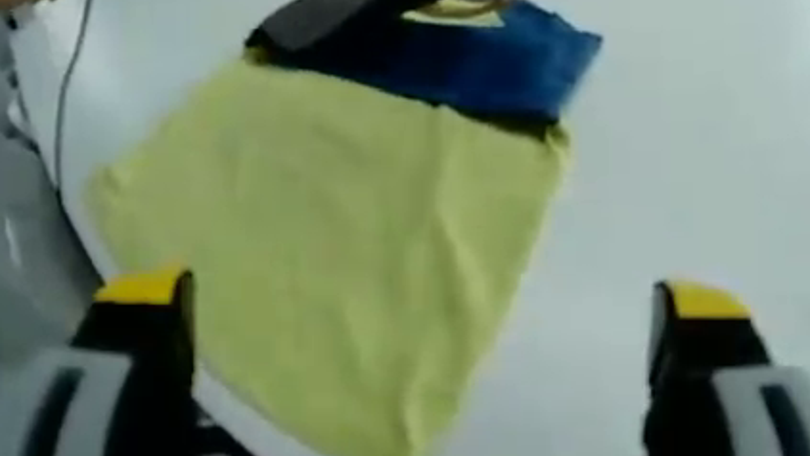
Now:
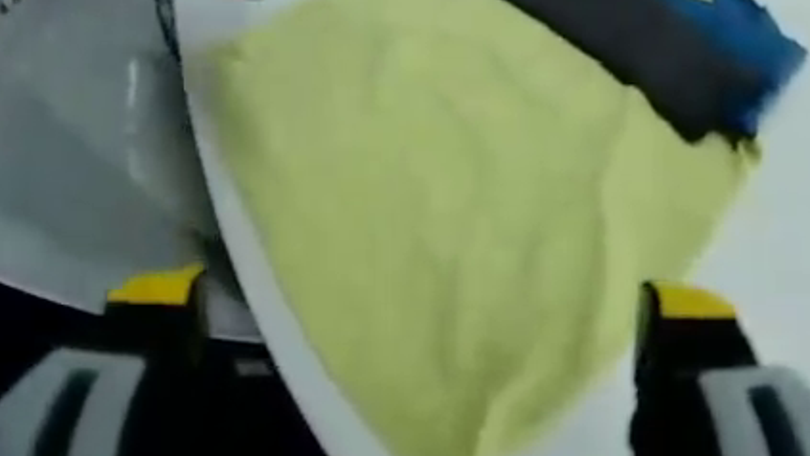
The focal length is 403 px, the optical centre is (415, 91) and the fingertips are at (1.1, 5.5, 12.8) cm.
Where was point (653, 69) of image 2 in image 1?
[458, 99]
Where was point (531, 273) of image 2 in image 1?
[400, 292]
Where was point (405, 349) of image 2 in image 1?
[322, 382]
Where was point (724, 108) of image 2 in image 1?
[528, 111]
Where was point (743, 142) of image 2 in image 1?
[550, 133]
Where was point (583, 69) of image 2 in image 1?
[398, 117]
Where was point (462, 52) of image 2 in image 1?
[295, 131]
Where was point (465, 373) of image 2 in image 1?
[377, 389]
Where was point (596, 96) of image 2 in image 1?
[414, 136]
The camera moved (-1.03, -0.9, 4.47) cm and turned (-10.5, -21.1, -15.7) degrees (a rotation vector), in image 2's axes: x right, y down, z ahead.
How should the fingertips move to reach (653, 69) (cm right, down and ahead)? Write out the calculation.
Match in image 1: (458, 99)
Lens distortion: too large to triangulate
Estimated depth ≈ 23.5 cm
Right of the camera ≈ 15.9 cm
Down from the camera ≈ -1.4 cm
From the fingertips = (right, down, depth) - fingertips = (15.9, -1.4, 23.5) - (1.1, 5.5, 12.8) = (14.8, -6.9, 10.7) cm
Would closing now pinch that exact spot? no
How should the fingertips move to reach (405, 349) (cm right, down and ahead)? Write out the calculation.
Match in image 1: (322, 382)
Lens distortion: too large to triangulate
Estimated depth ≈ 14.9 cm
Right of the camera ≈ -0.5 cm
Down from the camera ≈ 11.2 cm
From the fingertips = (right, down, depth) - fingertips = (-0.5, 11.2, 14.9) - (1.1, 5.5, 12.8) = (-1.6, 5.7, 2.1) cm
Would closing now pinch that exact spot? no
